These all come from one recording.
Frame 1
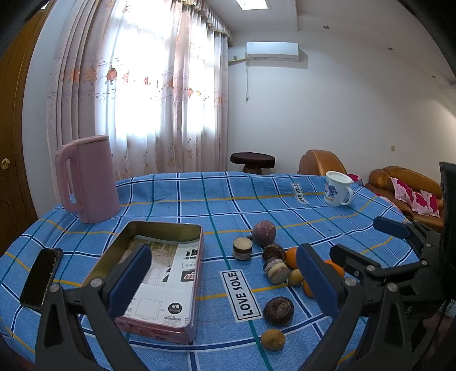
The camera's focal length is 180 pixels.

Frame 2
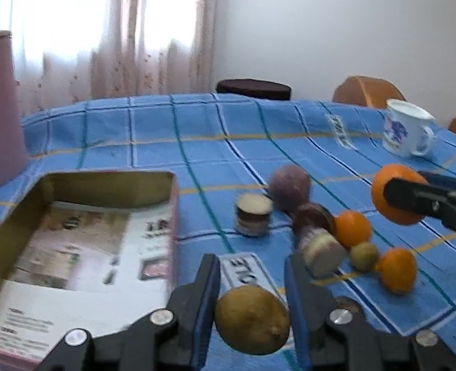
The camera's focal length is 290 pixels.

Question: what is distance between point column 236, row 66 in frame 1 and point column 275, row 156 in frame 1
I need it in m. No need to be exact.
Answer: about 1.6 meters

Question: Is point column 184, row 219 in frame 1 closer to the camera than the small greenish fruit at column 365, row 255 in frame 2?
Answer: no

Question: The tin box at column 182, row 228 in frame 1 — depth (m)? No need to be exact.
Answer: about 0.3 meters

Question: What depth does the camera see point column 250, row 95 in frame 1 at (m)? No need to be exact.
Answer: about 2.4 meters

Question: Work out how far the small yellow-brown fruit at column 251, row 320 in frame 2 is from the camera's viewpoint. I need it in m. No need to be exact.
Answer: about 0.1 meters

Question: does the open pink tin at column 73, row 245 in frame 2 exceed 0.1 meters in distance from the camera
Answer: yes

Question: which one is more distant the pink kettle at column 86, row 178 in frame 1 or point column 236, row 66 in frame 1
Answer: point column 236, row 66 in frame 1

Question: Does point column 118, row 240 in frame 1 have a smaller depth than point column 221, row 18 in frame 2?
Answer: yes

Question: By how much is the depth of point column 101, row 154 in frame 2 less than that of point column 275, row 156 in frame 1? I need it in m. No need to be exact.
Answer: 2.1 meters

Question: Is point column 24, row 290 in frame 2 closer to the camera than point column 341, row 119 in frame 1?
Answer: yes

